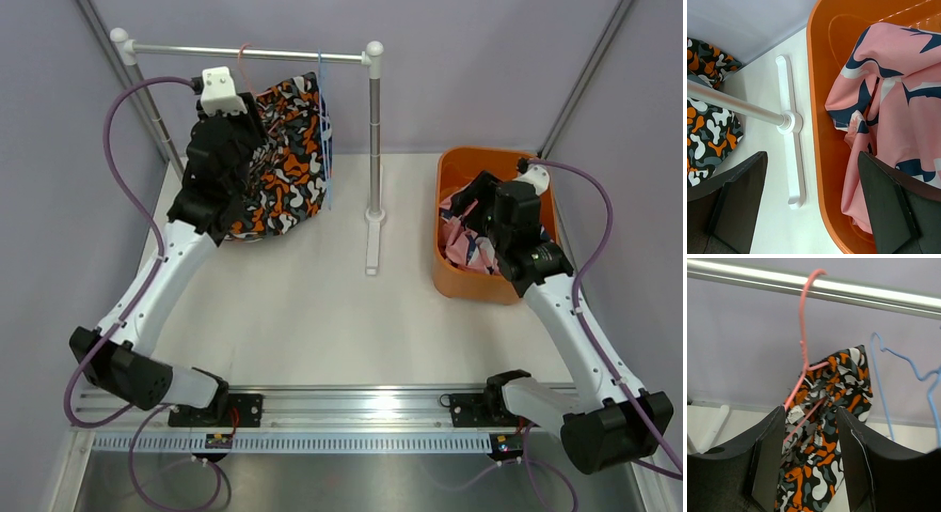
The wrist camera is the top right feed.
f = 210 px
how much left or right till im lined up with the pink shorts near (928, 122)
=> Right by 9.5 cm
how much left or right till im lined up with the orange bin near (819, 95)
=> Right by 1.1 cm
